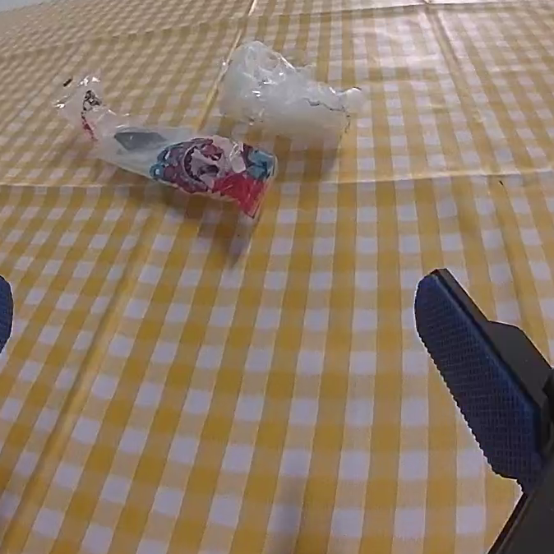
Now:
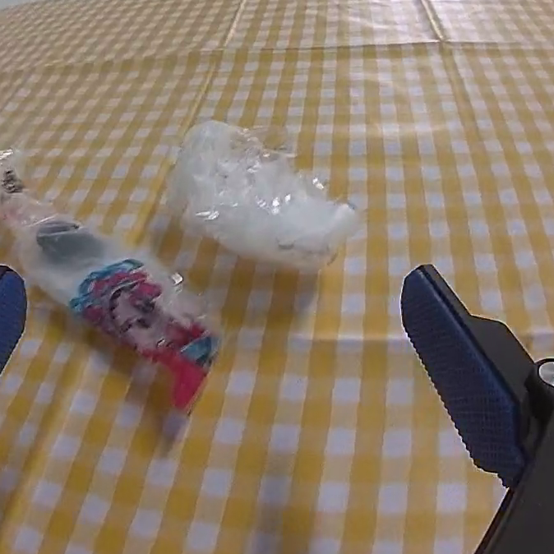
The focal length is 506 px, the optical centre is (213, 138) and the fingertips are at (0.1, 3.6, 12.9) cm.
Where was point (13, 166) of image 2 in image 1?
[92, 88]
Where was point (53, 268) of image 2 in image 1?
[132, 152]
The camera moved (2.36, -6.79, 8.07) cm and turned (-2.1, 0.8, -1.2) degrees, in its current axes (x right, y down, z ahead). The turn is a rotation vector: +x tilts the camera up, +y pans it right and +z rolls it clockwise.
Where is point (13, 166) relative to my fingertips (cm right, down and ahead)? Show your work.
In image 1: (92, 88)
Lens distortion: large, but it mostly cancels out here
With the camera's turn undone = (92, 88) rotated by (2.1, -0.8, 1.2) degrees = (85, 66)
Shift in y = 66 − 166 = -100 px
Pixels from centre = 66 − 138 = -72 px
Depth = (focal length × move down − pixels from centre × move ahead) ÷ shift = (506 × (-6.79) − (-72) × 8.07) ÷ (-100) = (-3435.74 − (-581.04)) ÷ (-100) = -2854.7 ÷ (-100) = 28.5 cm
Right of the camera ≈ -12.0 cm
Down from the camera ≈ 1.7 cm
From the fingertips = (right, down, depth) − fingertips = (-12.0, 1.7, 28.5) − (0.1, 3.6, 12.9) = (-12.1, -1.9, 15.6) cm
If I closed now, would that point be between the fingertips? no
